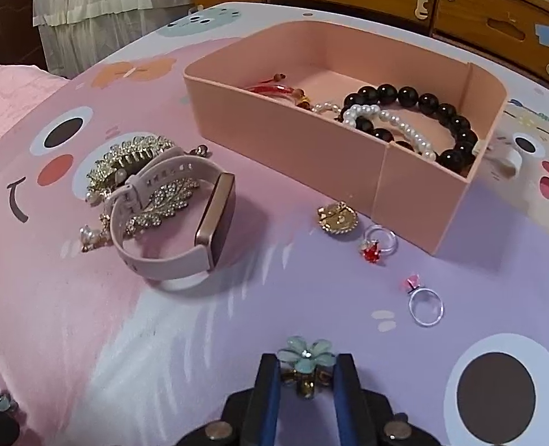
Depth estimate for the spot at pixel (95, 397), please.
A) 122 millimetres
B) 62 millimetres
A
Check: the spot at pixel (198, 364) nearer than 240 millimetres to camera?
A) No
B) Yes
B
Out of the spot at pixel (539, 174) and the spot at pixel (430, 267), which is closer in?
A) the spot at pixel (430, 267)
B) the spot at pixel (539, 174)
A
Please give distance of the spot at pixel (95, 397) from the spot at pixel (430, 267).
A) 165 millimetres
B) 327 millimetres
A
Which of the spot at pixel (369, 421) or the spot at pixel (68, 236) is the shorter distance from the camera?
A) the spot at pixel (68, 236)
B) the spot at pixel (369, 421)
B
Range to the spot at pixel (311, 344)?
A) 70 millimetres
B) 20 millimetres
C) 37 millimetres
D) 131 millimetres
D
